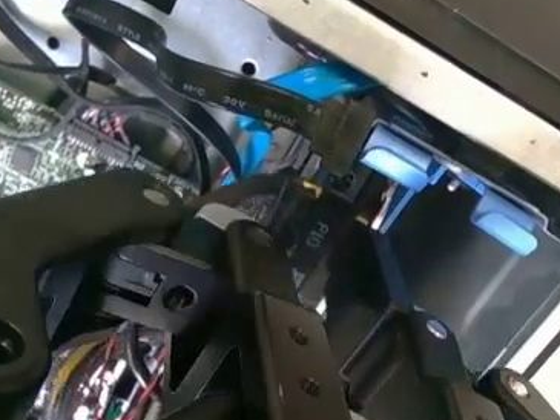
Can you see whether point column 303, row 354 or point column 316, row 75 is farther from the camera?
Point column 316, row 75.
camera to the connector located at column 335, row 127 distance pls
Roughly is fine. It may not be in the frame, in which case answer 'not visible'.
124 millimeters.
